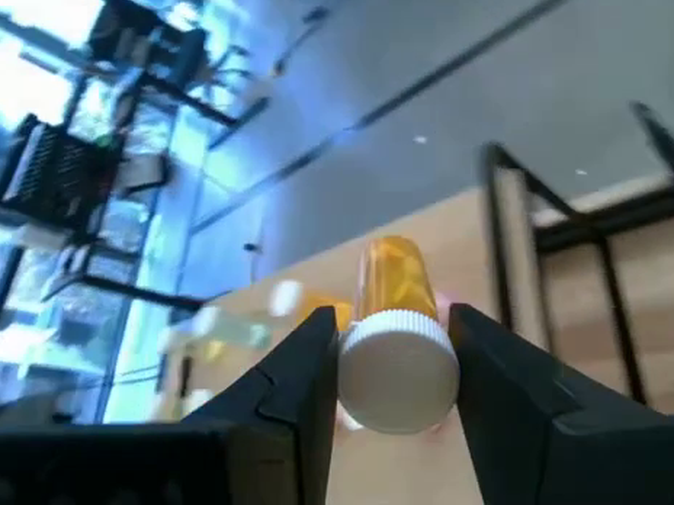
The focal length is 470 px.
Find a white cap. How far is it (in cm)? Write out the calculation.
Location: (398, 364)
Edges: (398, 309), (398, 433)
Span in the image = 433 - 309 = 124 px
True span ≈ 2.6 cm
Distance = focal length · true span / span in the image = 470 · 2.6 / 124 = 9.9 cm
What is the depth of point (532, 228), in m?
0.285
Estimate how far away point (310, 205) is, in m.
2.351
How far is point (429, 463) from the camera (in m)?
0.273
